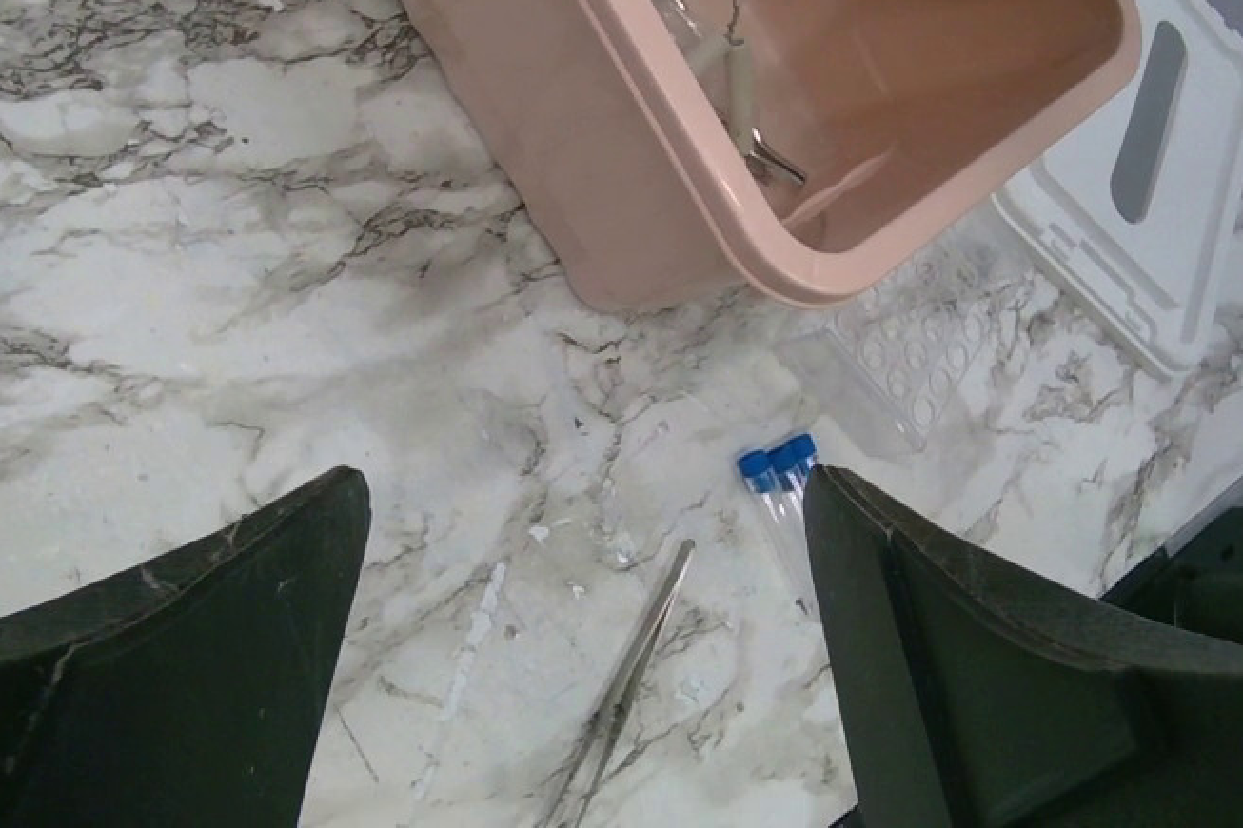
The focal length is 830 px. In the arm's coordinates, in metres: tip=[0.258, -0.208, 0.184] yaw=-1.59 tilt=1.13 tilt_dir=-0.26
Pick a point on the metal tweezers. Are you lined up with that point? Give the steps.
Metal tweezers: at (602, 731)
Going straight down, the gripper lands at: (393, 519)
Gap right in the picture ≈ 0.085 m
Gap up in the picture ≈ -0.080 m
Picture right, in the arm's axes = (cos(yaw), sin(yaw)) = (cos(-1.59), sin(-1.59)) = (-0.019, -1.000)
Picture up, in the arm's axes = (-sin(yaw), cos(yaw)) = (1.000, -0.019)
Move = gap right · picture right + gap up · picture up = 0.085 · (-0.019, -1.000) + (-0.080) · (1.000, -0.019) = (-0.082, -0.083) m
New position = tip + move = (0.258, -0.208) + (-0.082, -0.083) = (0.176, -0.291) m
Length of the move = √((-0.082)² + (-0.083)²) = 0.117 m
Lined up (within 0.02 m)? 0.117 ≥ 0.02, so no
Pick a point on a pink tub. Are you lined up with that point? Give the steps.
Pink tub: at (933, 65)
Going straight down, the gripper lands at: (393, 519)
Gap right in the picture ≈ 0.201 m
Gap up in the picture ≈ 0.195 m
Picture right, in the arm's axes = (cos(yaw), sin(yaw)) = (cos(-1.59), sin(-1.59)) = (-0.019, -1.000)
Picture up, in the arm's axes = (-sin(yaw), cos(yaw)) = (1.000, -0.019)
Move = gap right · picture right + gap up · picture up = 0.201 · (-0.019, -1.000) + 0.195 · (1.000, -0.019) = (0.191, -0.205) m
New position = tip + move = (0.258, -0.208) + (0.191, -0.205) = (0.449, -0.413) m
Length of the move = √(0.191² + (-0.205)²) = 0.280 m
Lined up (within 0.02 m)? 0.280 ≥ 0.02, so no
